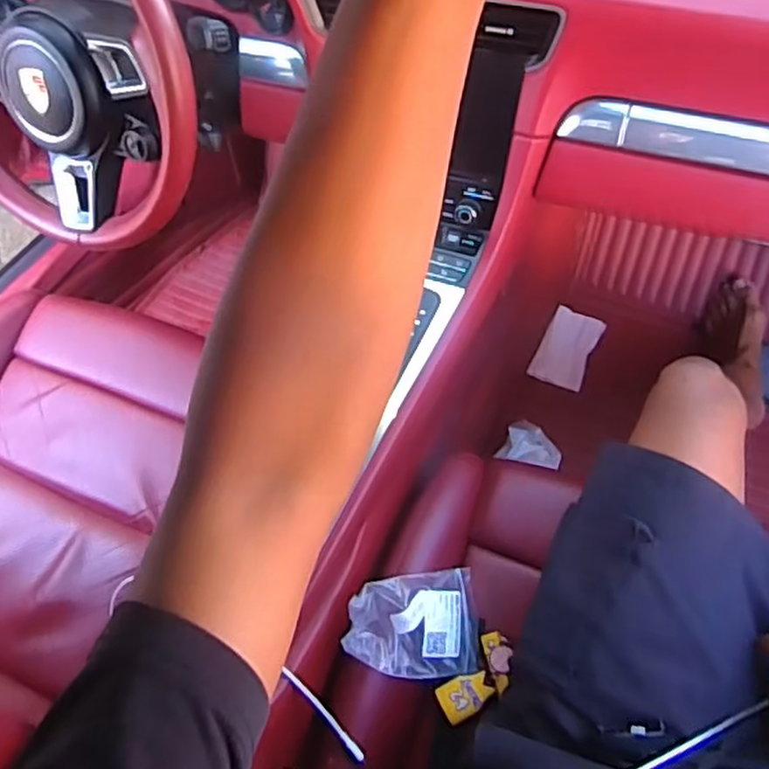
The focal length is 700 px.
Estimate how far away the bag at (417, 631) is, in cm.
66.2
